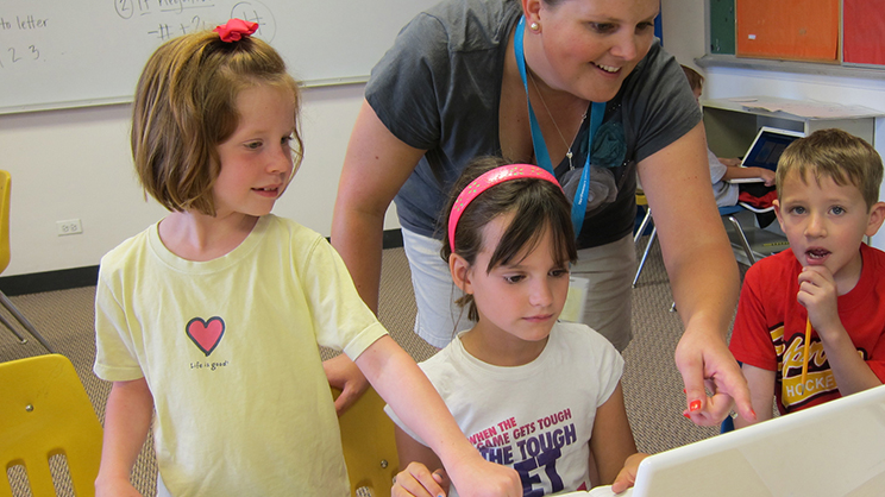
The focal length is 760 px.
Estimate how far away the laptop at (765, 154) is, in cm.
353.9
